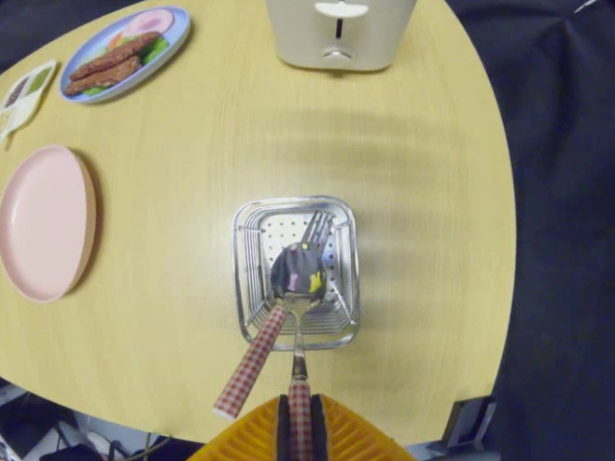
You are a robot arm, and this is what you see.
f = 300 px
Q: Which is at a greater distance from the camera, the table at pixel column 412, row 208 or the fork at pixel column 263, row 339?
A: the table
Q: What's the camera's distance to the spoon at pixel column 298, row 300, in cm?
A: 18.8 cm
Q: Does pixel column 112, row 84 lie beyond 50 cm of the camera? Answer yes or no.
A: no
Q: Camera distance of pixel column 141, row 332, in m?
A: 0.286 m
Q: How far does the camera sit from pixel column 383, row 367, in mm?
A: 278 mm
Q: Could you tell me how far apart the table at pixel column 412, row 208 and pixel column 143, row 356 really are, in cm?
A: 35.7 cm
